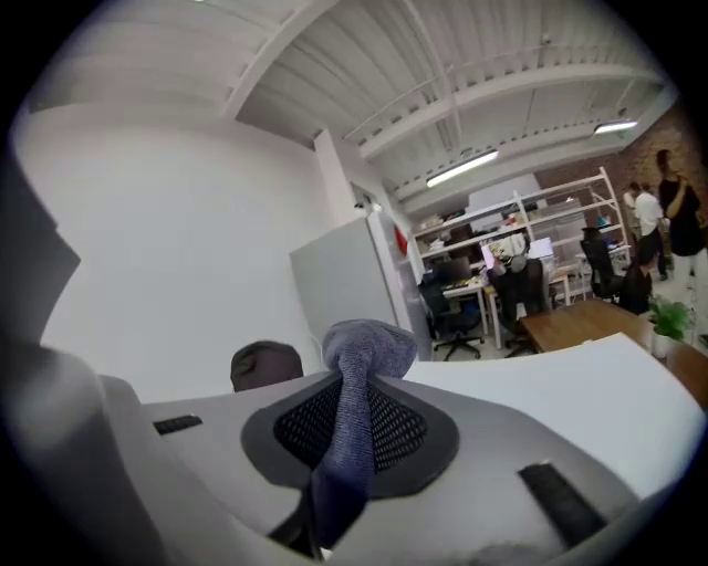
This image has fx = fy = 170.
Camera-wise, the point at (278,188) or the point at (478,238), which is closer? the point at (278,188)
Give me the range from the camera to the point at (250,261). about 80.0 centimeters
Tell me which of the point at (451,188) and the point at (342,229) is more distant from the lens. the point at (451,188)
